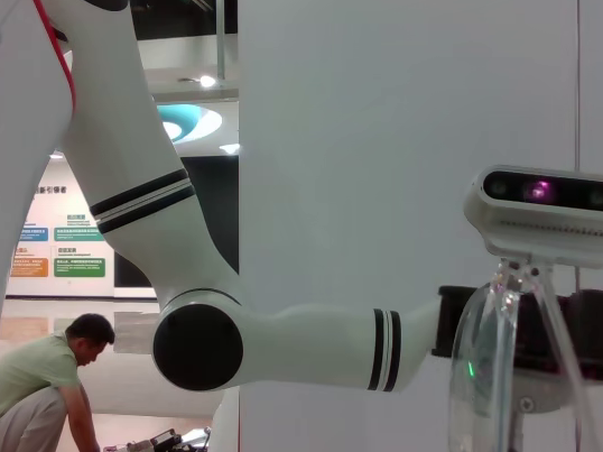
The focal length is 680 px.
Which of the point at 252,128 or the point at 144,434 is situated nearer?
the point at 252,128

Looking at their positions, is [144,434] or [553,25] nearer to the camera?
[553,25]

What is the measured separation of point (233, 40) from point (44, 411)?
2.190 metres

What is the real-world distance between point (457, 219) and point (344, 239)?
0.127 metres

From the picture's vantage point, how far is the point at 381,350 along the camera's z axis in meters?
0.476

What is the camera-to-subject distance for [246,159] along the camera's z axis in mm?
798

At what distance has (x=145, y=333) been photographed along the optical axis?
15.960ft

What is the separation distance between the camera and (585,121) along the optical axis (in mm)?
691

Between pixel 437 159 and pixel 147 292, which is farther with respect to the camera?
pixel 147 292

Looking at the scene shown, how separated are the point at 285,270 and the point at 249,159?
0.137 metres

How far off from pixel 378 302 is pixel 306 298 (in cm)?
8.3

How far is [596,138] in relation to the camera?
68.9 cm

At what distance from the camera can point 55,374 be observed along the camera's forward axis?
8.126 ft

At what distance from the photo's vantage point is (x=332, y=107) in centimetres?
76.6

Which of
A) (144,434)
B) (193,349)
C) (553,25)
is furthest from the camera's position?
(144,434)

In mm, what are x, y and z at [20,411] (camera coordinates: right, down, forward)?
(-971, 641, 2399)

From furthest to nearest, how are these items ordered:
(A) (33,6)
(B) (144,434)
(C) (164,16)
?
(C) (164,16), (B) (144,434), (A) (33,6)

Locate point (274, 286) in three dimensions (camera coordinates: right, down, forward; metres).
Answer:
(-0.032, 0.070, 0.787)

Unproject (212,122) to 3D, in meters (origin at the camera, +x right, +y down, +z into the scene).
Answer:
(-0.550, -0.638, 4.205)

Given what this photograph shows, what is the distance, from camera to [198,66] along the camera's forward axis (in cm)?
408.5

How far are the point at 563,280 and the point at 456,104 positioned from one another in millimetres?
216

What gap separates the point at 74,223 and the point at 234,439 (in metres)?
3.514

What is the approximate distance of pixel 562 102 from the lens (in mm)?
697
